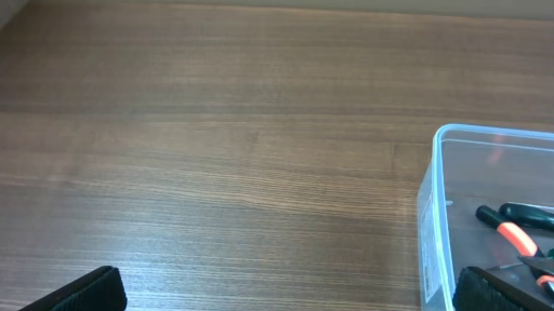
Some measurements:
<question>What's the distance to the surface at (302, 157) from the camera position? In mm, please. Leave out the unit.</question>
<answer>409</answer>
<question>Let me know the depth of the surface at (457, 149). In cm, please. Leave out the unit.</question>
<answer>31.4</answer>
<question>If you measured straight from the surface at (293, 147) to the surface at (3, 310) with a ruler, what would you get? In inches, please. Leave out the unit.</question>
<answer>12.6</answer>
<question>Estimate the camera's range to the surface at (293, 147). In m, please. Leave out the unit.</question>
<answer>0.419</answer>
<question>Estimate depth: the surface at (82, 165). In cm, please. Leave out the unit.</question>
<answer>42.0</answer>
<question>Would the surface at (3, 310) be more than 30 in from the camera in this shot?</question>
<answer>nope</answer>
